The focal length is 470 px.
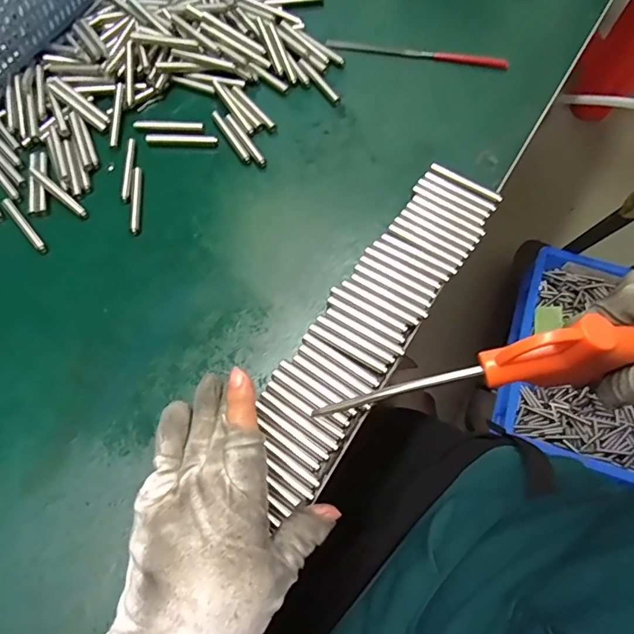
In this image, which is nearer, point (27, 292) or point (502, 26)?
point (27, 292)

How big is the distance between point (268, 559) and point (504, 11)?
0.530 metres

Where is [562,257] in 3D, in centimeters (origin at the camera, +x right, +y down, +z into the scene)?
(51.4, -12.5, 98.1)

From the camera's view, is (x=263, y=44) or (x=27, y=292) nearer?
(x=27, y=292)

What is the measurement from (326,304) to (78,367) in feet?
0.573

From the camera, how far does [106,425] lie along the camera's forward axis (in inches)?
11.86

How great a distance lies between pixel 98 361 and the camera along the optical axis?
0.321 meters

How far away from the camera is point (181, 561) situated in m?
0.225

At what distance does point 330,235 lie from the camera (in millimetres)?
347

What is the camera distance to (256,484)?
0.243 metres

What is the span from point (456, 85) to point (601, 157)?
109.0 cm

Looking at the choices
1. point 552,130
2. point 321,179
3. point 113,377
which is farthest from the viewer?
point 552,130

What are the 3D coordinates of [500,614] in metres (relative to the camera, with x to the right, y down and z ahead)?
(0.099, 0.161, 0.254)

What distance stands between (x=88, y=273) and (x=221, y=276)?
0.101 meters

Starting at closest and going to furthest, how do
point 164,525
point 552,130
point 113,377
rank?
point 164,525, point 113,377, point 552,130

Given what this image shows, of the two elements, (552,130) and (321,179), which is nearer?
(321,179)

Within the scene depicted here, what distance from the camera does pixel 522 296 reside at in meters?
0.987

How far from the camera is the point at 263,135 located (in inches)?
15.33

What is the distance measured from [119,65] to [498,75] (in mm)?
329

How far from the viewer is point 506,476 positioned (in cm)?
40.9

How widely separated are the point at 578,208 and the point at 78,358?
1.513 m

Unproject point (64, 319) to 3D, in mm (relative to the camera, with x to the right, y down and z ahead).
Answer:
(-180, 2, 334)

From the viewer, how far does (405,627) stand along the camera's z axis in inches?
13.18
